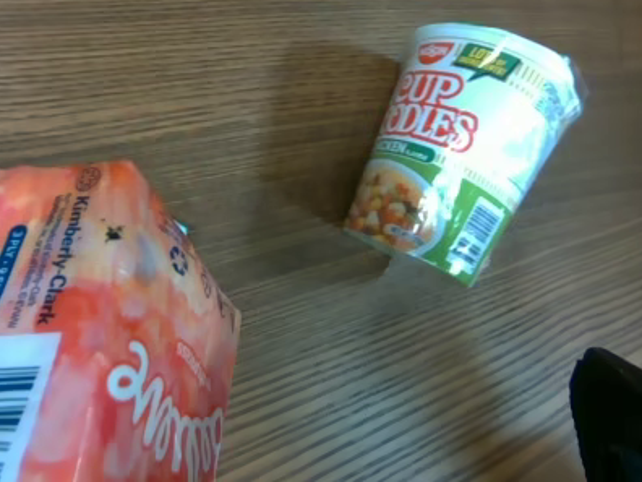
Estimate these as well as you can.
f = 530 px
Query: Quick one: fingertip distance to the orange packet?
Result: 1.8 inches
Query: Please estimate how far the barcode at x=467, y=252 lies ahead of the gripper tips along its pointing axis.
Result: 5.1 inches
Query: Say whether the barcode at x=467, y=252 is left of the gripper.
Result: no
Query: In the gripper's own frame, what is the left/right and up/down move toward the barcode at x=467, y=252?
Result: 2.8 inches right, then 2.2 inches down
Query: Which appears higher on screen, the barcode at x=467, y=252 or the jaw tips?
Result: the barcode at x=467, y=252
